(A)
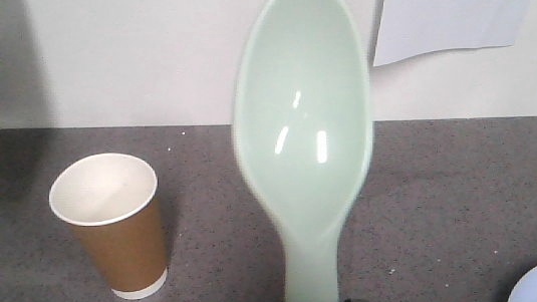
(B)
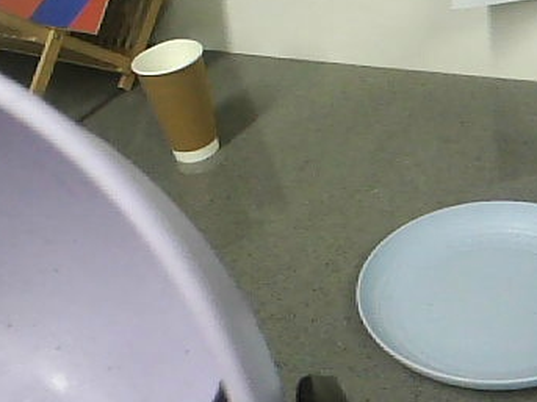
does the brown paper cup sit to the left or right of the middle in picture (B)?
left
